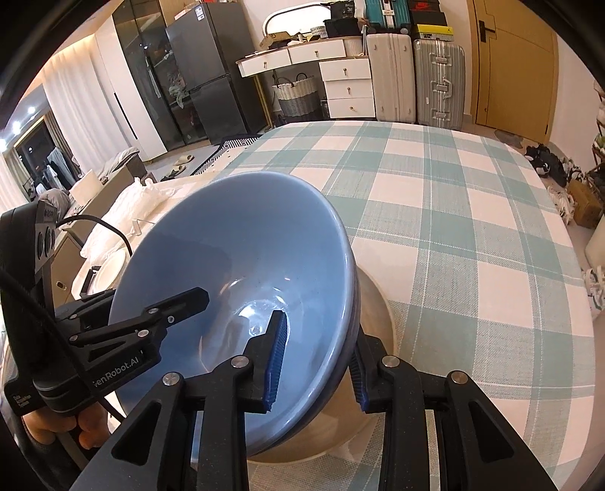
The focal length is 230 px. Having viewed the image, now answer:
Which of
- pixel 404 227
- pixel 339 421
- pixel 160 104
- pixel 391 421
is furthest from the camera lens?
pixel 160 104

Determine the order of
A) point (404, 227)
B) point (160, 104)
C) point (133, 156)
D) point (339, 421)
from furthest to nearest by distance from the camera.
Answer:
point (160, 104), point (133, 156), point (404, 227), point (339, 421)

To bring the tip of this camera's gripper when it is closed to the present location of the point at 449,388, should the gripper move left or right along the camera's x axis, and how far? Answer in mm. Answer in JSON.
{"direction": "right", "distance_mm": 45}

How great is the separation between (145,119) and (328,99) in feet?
7.867

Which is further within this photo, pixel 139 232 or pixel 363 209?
pixel 139 232

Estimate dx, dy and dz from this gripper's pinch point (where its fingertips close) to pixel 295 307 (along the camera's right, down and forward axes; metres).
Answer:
(-0.014, -0.001, 0.040)

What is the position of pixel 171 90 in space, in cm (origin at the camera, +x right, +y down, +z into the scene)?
(-157.3, -187.5, 168.0)

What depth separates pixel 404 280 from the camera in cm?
23.6

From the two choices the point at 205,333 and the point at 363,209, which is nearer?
the point at 205,333

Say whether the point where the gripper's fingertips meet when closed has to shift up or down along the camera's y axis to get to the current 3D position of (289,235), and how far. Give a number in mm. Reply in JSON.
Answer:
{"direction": "up", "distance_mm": 54}

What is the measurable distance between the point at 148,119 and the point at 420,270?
3365 millimetres

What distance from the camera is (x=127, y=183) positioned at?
92.9 cm

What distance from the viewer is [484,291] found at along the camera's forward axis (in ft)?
0.670

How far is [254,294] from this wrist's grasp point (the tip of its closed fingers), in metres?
0.078

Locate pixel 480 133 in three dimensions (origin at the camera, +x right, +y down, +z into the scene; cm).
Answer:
(143.2, -108.3, 138.2)

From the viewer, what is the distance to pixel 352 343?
8.6 cm

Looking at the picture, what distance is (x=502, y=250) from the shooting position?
22.8cm

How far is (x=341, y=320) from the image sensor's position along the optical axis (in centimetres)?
8.3

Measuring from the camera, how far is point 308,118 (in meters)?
1.720

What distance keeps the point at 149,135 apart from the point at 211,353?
3415 mm

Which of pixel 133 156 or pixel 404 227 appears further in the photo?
pixel 133 156

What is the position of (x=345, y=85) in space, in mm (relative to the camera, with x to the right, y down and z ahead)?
(234, -1307, 1371)

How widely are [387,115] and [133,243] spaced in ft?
5.795

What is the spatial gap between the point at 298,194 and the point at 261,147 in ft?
1.577

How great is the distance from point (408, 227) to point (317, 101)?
6.267 ft

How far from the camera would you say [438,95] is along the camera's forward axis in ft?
3.779

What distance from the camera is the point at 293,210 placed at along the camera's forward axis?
0.487ft
